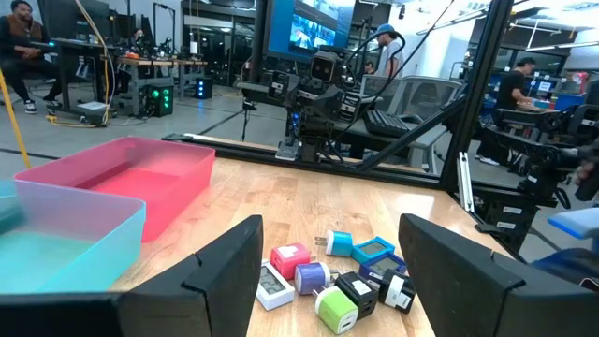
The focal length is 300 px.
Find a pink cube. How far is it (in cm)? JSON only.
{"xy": [291, 259], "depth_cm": 36.2}
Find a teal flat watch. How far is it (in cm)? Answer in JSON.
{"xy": [373, 250], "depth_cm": 42.8}
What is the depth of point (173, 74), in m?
5.30
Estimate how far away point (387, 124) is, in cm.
99.2
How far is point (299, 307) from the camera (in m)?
0.33
